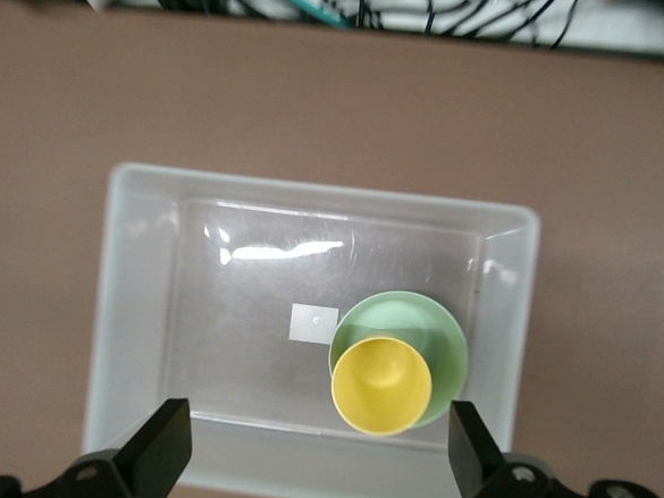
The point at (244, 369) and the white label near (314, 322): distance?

8.4 cm

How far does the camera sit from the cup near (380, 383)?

37.0 cm

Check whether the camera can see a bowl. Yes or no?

Yes

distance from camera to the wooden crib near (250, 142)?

Not visible

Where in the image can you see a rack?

Not in this picture

